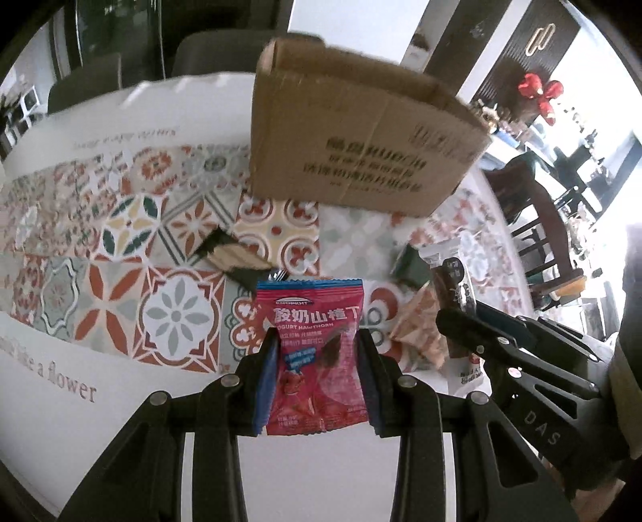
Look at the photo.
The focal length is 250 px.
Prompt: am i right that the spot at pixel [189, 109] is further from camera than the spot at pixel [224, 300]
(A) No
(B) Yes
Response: B

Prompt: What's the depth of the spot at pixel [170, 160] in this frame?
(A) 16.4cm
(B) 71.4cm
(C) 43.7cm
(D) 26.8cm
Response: D

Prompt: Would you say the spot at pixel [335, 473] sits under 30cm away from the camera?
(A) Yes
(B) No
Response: A

